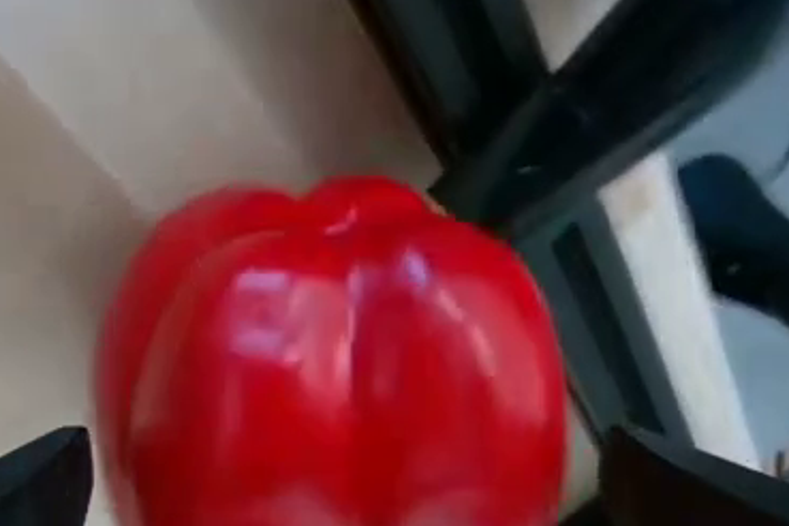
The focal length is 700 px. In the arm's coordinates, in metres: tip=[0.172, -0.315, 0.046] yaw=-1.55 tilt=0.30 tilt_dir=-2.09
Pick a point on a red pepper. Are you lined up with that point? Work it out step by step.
Red pepper: pixel (334, 437)
Spot straight below the gripper: (366, 468)
Offset right in the picture ≈ -0.009 m
Offset up in the picture ≈ 0.016 m
Picture right, in the arm's axes = (cos(yaw), sin(yaw)) = (cos(-1.55), sin(-1.55)) = (0.021, -1.000)
Picture up, in the arm's axes = (-sin(yaw), cos(yaw)) = (1.000, 0.021)
Move = offset right × picture right + offset up × picture up = -0.009 × (0.021, -1.000) + 0.016 × (1.000, 0.021) = (0.016, 0.009) m
Target = tip + move = (0.172, -0.315) + (0.016, 0.009) = (0.188, -0.306) m
Distance to move = √(0.016² + 0.009²) = 0.018 m
Lined up (within 0.02 m)? 0.018 < 0.02, so yes
